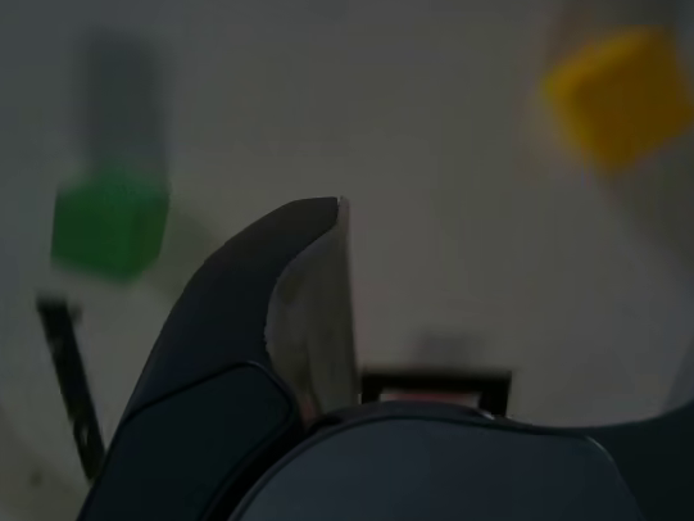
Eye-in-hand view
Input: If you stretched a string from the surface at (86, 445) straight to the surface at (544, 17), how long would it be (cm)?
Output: 38.0 centimeters.
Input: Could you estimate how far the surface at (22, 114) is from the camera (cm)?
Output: 25.7 centimeters.
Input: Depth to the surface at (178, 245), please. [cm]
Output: 28.1 centimeters.
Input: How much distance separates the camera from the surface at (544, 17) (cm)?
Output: 22.4 centimeters.
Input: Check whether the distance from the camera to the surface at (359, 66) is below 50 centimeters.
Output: Yes.
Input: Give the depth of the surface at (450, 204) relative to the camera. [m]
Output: 0.262 meters.
